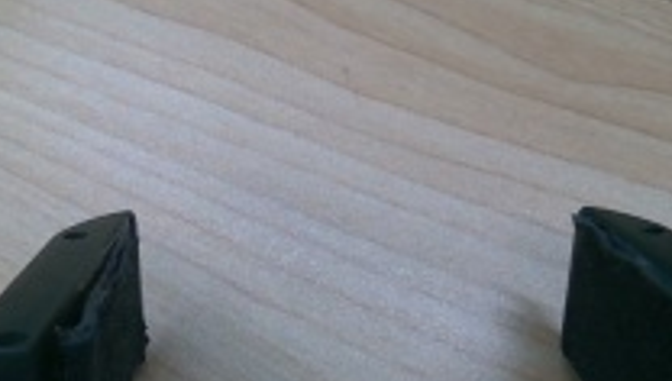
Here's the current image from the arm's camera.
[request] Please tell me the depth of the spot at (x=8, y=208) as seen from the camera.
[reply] The camera is separated from the spot at (x=8, y=208) by 115 millimeters.
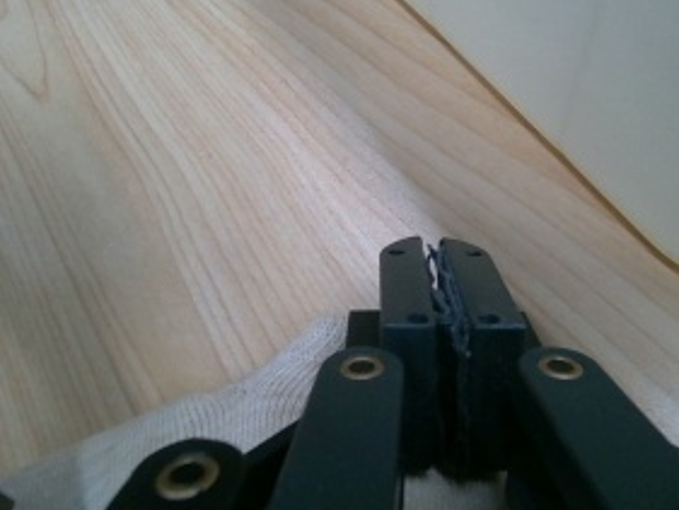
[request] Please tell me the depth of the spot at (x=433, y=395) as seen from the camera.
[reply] The camera is separated from the spot at (x=433, y=395) by 74 millimeters.
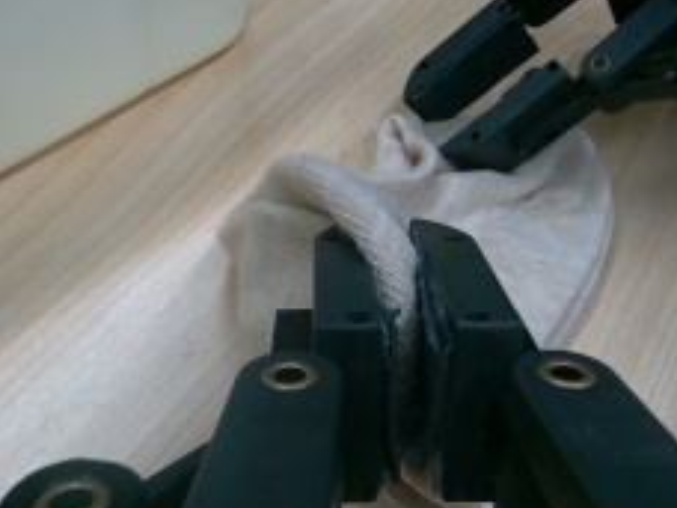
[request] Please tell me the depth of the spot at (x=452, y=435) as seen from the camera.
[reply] The camera is separated from the spot at (x=452, y=435) by 81 millimeters.
